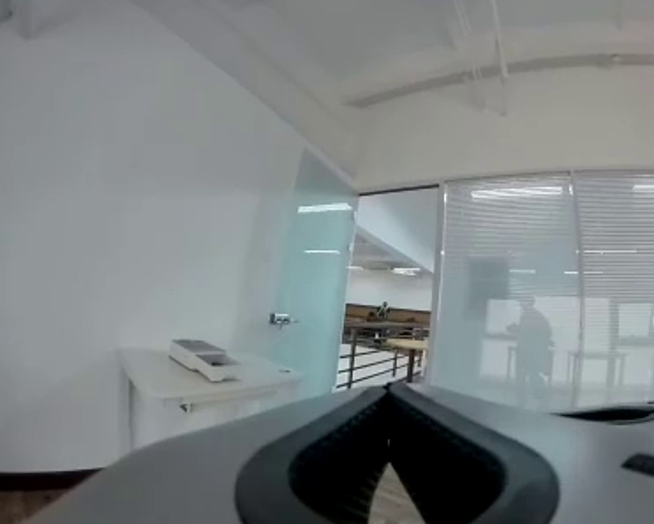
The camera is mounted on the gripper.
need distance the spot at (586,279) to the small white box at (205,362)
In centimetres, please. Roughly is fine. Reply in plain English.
Between the spot at (586,279) and the small white box at (205,362), the distance is 237 cm.
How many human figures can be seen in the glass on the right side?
One
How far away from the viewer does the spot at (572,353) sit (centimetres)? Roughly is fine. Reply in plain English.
The spot at (572,353) is at a depth of 131 cm.
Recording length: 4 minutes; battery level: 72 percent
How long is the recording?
4 minutes
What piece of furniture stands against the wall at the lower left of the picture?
A white table
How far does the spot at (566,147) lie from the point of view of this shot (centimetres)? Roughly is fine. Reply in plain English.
Along the camera's viewing axis, the spot at (566,147) is 150 cm out.
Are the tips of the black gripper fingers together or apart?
Together, so it looks closed
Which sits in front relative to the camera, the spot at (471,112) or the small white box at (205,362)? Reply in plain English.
Of the spot at (471,112) and the small white box at (205,362), nearest the camera position is the small white box at (205,362).
